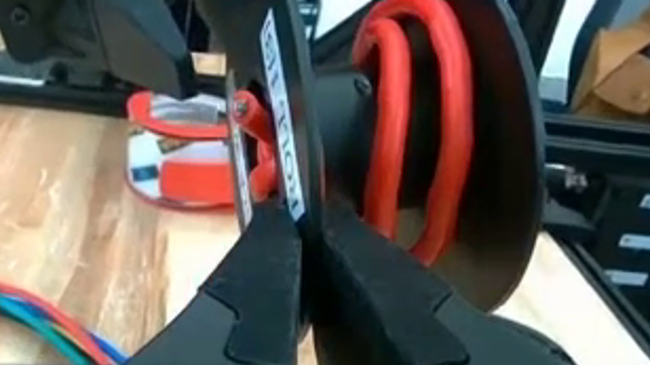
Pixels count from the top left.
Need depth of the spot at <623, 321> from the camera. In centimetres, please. 46.5 centimetres
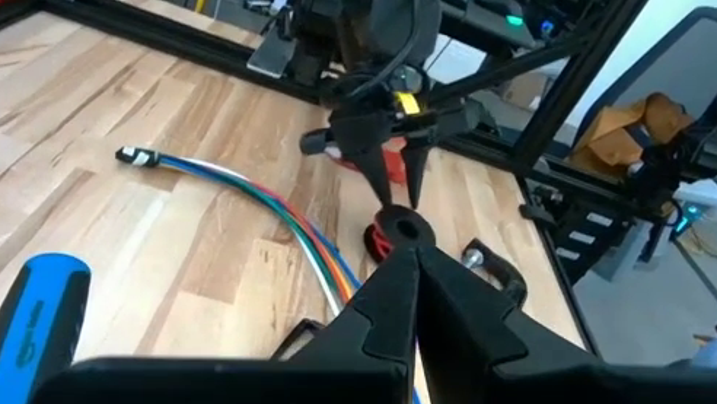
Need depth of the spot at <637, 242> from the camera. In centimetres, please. 122.6 centimetres
